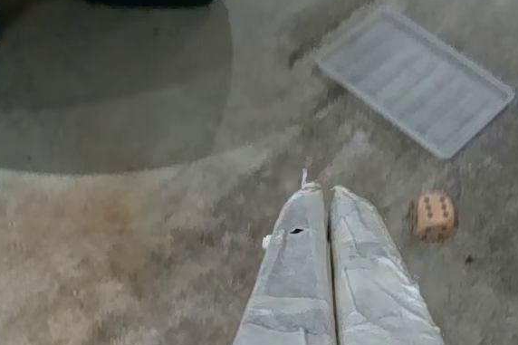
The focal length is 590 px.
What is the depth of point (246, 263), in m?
0.786
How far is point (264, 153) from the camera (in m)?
0.875
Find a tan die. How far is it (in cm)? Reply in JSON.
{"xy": [434, 216], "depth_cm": 77.5}
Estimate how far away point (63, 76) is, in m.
0.937
